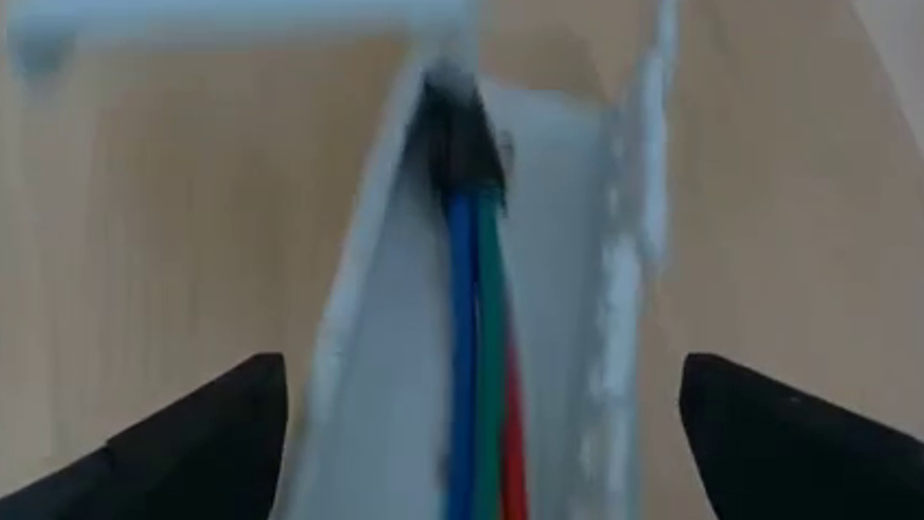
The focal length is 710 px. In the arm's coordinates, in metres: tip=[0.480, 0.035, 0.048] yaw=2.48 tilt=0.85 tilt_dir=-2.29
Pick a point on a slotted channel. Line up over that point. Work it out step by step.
Slotted channel: pixel (381, 335)
Spot straight below the gripper: (471, 443)
Offset right in the picture ≈ -0.019 m
Offset up in the picture ≈ 0.022 m
Picture right, in the arm's axes = (cos(yaw), sin(yaw)) = (cos(2.48), sin(2.48)) = (-0.789, 0.614)
Picture up, in the arm's axes = (-sin(yaw), cos(yaw)) = (-0.614, -0.789)
Move = offset right · picture right + offset up · picture up = -0.019 · (-0.789, 0.614) + 0.022 · (-0.614, -0.789) = (0.001, -0.029) m
Goal = tip + move = (0.480, 0.035) + (0.001, -0.029) = (0.481, 0.006) m
Distance to move = √(0.001² + (-0.029)²) = 0.029 m
Lined up before moving (within 0.02 m)? 0.029 ≥ 0.02, so no
